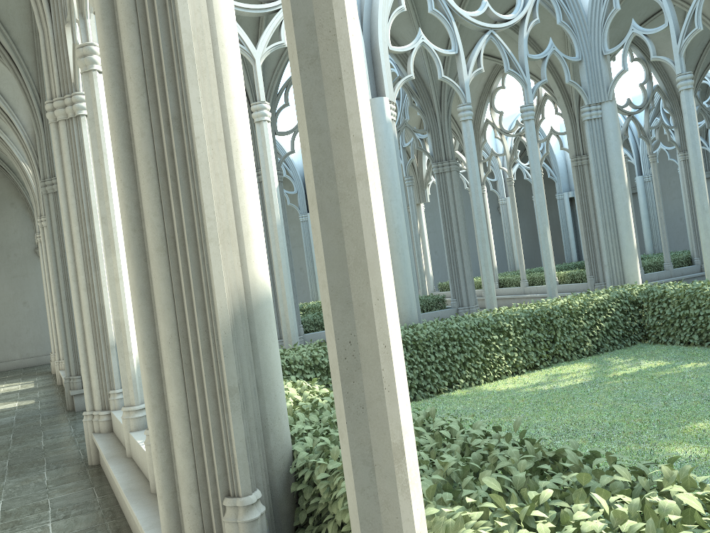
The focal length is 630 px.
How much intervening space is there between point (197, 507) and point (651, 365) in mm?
6716

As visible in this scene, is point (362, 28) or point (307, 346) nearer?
point (307, 346)

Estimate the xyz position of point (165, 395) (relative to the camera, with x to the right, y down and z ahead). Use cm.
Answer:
(-88, 60, 292)

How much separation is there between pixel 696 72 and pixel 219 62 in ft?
65.0

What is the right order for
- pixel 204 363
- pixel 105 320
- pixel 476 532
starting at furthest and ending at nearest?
1. pixel 105 320
2. pixel 204 363
3. pixel 476 532

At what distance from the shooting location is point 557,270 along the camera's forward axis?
86.8 ft

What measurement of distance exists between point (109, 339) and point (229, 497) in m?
4.60

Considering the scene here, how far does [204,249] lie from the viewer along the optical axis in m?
2.79

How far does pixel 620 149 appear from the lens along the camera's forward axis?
10.8 metres

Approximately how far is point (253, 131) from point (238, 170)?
10254 mm

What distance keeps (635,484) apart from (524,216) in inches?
1251

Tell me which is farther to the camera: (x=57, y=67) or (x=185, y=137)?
(x=57, y=67)

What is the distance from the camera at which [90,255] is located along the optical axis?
691 cm

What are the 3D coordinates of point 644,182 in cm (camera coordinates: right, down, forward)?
(1157, -335, 2510)

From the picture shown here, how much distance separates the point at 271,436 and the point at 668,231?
30.2m

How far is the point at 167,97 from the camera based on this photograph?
284cm

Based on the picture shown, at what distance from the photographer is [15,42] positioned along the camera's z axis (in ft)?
34.8

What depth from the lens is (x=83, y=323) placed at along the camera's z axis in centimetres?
702

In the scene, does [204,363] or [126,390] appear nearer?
[204,363]

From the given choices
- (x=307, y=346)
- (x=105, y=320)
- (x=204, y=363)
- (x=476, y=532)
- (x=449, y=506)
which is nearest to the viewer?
(x=476, y=532)

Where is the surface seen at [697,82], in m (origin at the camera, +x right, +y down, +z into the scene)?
(10.46, -5.60, 19.19)

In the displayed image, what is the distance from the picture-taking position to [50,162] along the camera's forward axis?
36.4 ft

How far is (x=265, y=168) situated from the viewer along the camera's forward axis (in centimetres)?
815
